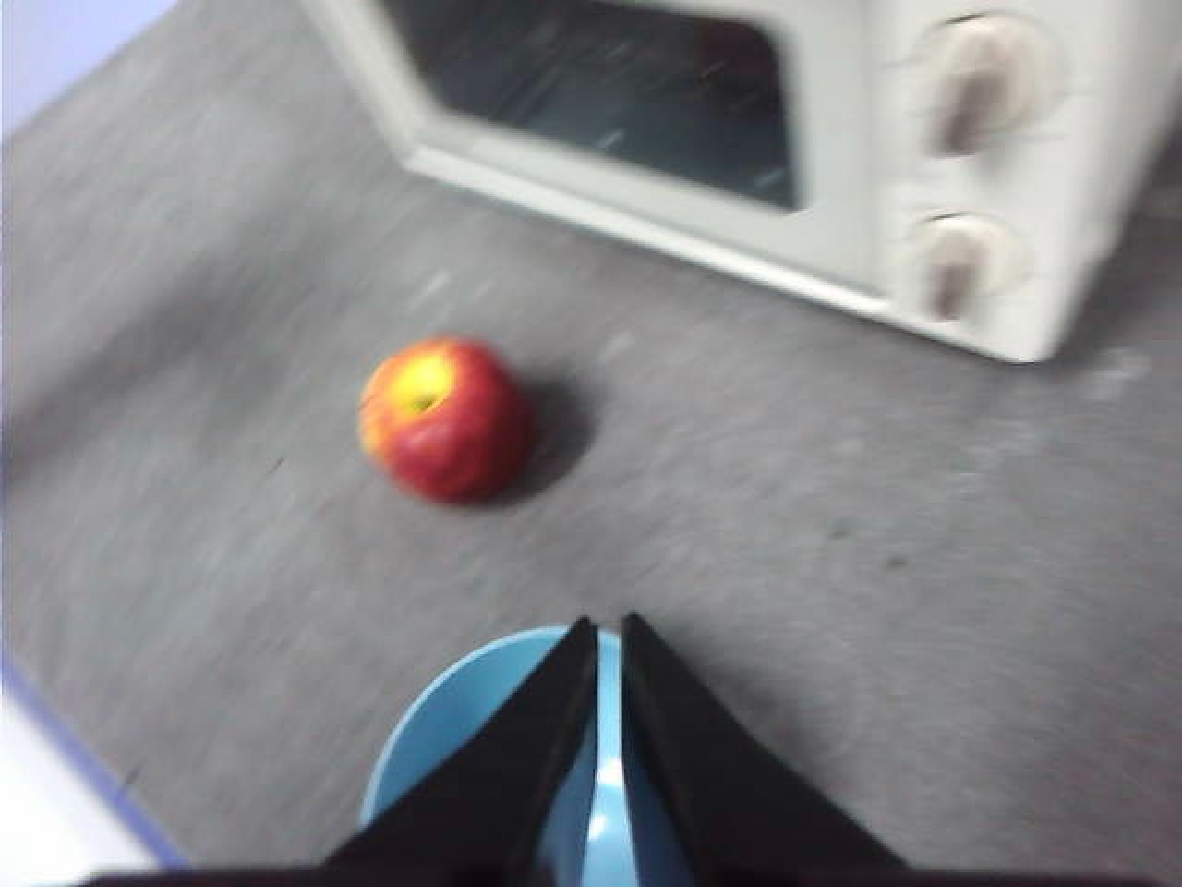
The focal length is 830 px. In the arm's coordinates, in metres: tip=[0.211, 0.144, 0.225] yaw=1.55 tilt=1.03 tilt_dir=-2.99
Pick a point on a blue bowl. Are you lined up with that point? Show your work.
Blue bowl: at (470, 692)
Going straight down, the gripper lands at: (763, 877)
Error right in the image ≈ -0.092 m
Error up in the image ≈ 0.054 m
Image right, in the arm's axes = (cos(yaw), sin(yaw)) = (cos(1.55), sin(1.55)) = (0.021, 1.000)
Image up, in the arm's axes = (-sin(yaw), cos(yaw)) = (-1.000, 0.021)
Move = error right × image right + error up × image up = -0.092 × (0.021, 1.000) + 0.054 × (-1.000, 0.021) = (-0.056, -0.091) m
Target = tip + move = (0.211, 0.144) + (-0.056, -0.091) = (0.155, 0.053) m
Length of the move = √((-0.056)² + (-0.091)²) = 0.107 m
Lined up (within 0.02 m)? 0.107 ≥ 0.02, so no
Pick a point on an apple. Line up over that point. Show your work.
Apple: at (446, 424)
Going straight down, the gripper lands at: (763, 877)
Error right in the image ≈ -0.105 m
Error up in the image ≈ 0.159 m
Image right, in the arm's axes = (cos(yaw), sin(yaw)) = (cos(1.55), sin(1.55)) = (0.021, 1.000)
Image up, in the arm's axes = (-sin(yaw), cos(yaw)) = (-1.000, 0.021)
Move = error right × image right + error up × image up = -0.105 × (0.021, 1.000) + 0.159 × (-1.000, 0.021) = (-0.161, -0.102) m
Target = tip + move = (0.211, 0.144) + (-0.161, -0.102) = (0.050, 0.042) m
Length of the move = √((-0.161)² + (-0.102)²) = 0.191 m
Already lined up (within 0.02 m)? 0.191 ≥ 0.02, so no
